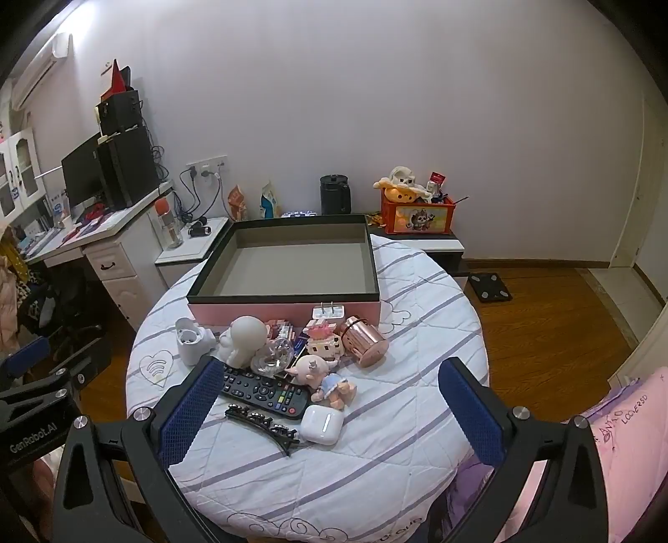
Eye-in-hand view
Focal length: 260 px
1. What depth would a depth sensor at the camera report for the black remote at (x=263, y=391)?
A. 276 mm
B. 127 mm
A
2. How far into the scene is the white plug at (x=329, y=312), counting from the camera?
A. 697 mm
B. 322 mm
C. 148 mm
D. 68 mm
B
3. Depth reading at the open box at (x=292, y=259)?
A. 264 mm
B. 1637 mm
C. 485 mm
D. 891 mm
C
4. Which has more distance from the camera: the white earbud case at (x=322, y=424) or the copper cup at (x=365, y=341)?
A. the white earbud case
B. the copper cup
B
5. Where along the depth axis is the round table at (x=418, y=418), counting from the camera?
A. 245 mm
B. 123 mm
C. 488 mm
A
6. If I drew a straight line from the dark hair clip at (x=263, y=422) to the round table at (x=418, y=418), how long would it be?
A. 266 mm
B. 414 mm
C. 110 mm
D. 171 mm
D
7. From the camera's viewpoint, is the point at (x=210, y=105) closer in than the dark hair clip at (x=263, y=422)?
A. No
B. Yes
A
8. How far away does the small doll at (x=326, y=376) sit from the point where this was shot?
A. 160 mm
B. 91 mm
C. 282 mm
C
